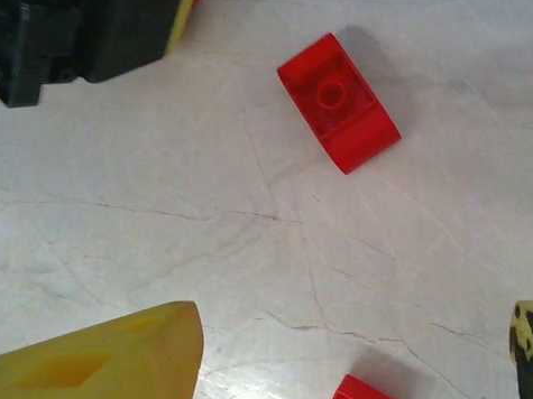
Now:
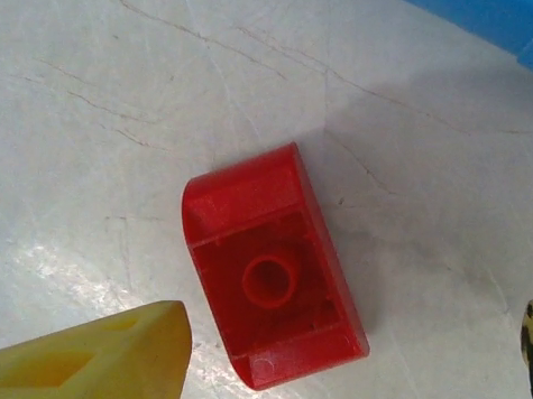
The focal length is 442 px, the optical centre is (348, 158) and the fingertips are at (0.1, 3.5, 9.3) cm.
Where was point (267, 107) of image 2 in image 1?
[312, 26]
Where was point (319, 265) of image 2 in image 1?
[356, 78]
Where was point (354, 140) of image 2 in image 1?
[365, 29]
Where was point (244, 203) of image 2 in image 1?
[308, 59]
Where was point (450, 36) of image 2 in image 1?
out of view
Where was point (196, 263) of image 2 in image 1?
[291, 93]
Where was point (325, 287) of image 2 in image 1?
[362, 87]
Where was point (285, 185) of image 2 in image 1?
[328, 42]
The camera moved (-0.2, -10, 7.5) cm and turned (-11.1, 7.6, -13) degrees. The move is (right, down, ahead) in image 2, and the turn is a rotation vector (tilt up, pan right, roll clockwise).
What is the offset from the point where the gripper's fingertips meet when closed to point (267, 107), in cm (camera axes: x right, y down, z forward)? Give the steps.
Same point in image 1: (312, 26)
Lens distortion: small
With the camera's turn undone = (312, 26) rotated by (11.1, -7.6, 13) degrees = (291, -89)
Disparity in y = -89 - 107 = -196 px
Pixels from centre = -89 - 158 = -247 px
Depth = (focal length * move down - pixels from centre * move ahead) / disparity = (442 * (-10) - (-247) * 7.5) / (-196) = (-4420 - (-1852.5)) / (-196) = -2567.5 / (-196) = 13.1 cm
Right of the camera = (x - centre x) * depth / focal length = (267 - 348) * 13.1 / 442 = -2.4 cm
Down from the camera = (y - centre y) * depth / focal length = (107 - 158) * 13.1 / 442 = -1.5 cm
Offset = (right, down, depth) - fingertips = (-2.4, -1.5, 13.1) - (0.1, 3.5, 9.3) = (-2.5, -5.0, 3.8) cm
Is that point where the fingertips would close? no
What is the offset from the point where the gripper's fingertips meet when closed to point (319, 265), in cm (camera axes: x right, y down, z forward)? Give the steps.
Same point in image 1: (356, 78)
Lens distortion: small
With the camera's turn undone = (356, 78) rotated by (11.1, -7.6, 13) degrees = (325, -17)
Disparity in y = -17 - 265 = -282 px
Pixels from centre = -17 - 158 = -175 px
Depth = (focal length * move down - pixels from centre * move ahead) / disparity = (442 * (-10) - (-175) * 7.5) / (-282) = (-4420 - (-1312.5)) / (-282) = -3107.5 / (-282) = 11.0 cm
Right of the camera = (x - centre x) * depth / focal length = (319 - 348) * 11.0 / 442 = -0.7 cm
Down from the camera = (y - centre y) * depth / focal length = (265 - 158) * 11.0 / 442 = 2.7 cm
Offset = (right, down, depth) - fingertips = (-0.7, 2.7, 11.0) - (0.1, 3.5, 9.3) = (-0.8, -0.8, 1.7) cm
Is that point where the fingertips would close? no
